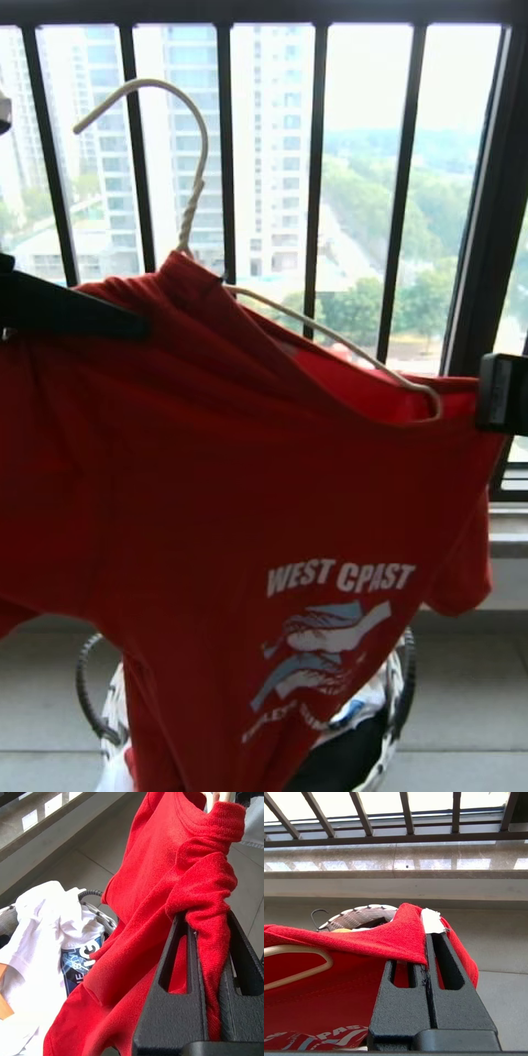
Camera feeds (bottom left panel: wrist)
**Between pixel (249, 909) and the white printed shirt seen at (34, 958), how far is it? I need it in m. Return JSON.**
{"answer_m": 1.023}

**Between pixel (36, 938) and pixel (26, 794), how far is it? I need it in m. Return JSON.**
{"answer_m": 0.508}

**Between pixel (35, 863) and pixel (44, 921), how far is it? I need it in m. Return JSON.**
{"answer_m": 0.442}

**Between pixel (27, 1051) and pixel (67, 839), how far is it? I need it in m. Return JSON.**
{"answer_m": 0.800}

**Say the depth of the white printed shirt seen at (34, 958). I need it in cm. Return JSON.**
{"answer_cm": 63.9}

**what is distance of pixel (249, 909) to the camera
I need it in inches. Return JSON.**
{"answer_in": 50.4}

